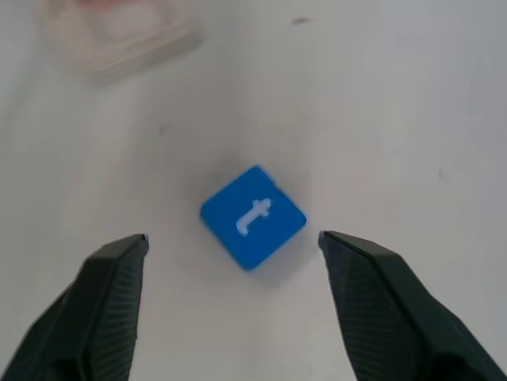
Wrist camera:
Q1. What would you say the width of the blue block is, in mm?
A1. approx. 34 mm

